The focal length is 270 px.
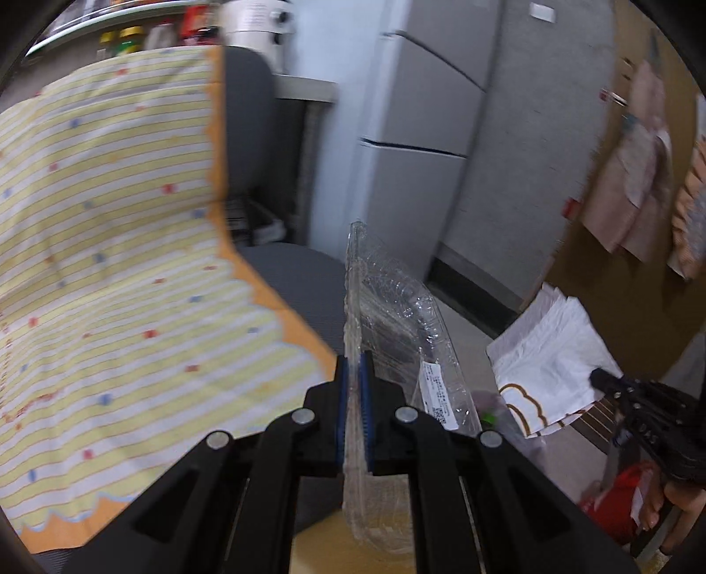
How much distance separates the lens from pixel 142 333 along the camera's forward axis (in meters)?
0.239

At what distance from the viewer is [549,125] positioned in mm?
604

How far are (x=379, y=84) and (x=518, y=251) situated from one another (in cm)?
78.3

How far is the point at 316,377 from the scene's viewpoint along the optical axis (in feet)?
0.788

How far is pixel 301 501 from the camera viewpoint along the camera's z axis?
15.6cm

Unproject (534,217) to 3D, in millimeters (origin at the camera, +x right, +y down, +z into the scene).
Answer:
(664, -291, 796)

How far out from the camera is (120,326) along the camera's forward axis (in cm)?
23.6

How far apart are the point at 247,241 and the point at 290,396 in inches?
12.85

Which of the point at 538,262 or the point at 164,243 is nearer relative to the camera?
the point at 164,243

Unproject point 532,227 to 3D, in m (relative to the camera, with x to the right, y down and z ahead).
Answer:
(0.662, -0.260, 0.815)

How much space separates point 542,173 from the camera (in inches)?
27.70

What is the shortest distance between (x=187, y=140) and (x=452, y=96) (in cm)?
66.8

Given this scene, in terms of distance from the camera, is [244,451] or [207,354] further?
[207,354]

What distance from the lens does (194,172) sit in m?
0.310

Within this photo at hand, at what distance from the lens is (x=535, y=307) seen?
0.789 feet

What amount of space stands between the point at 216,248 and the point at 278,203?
0.407 m

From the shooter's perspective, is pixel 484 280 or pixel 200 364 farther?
pixel 484 280

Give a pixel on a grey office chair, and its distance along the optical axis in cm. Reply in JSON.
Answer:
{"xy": [247, 133], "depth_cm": 33.7}

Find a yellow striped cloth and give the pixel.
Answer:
(110,243)

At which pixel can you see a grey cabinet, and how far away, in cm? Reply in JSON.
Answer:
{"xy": [419, 133], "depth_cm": 57.0}

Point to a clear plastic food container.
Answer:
[397, 318]
